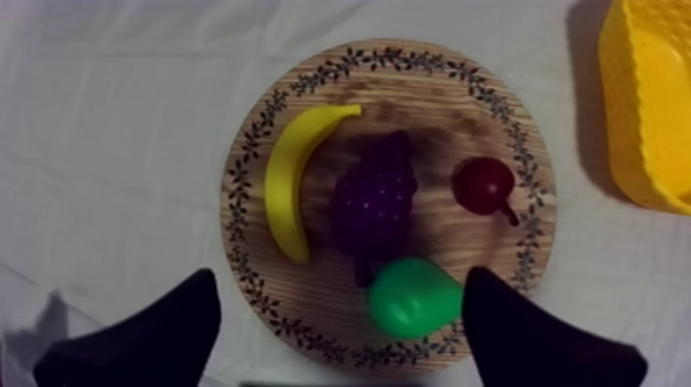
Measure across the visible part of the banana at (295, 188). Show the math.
Real span ≈ 12.6 cm
Edges: (276, 243), (325, 106)
Span in the image = sqrt((325 - 276)^2 + (243 - 106)^2) = 145 px
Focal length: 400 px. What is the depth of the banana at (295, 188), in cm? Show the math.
Depth = focal length * real span / span in the image = 400 * 12.6 / 145 = 34.8 cm
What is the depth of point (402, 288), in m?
0.290
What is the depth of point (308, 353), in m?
0.340
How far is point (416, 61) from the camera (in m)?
0.351
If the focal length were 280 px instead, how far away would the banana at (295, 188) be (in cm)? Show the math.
Depth = focal length * real span / span in the image = 280 * 12.6 / 145 = 24.3 cm
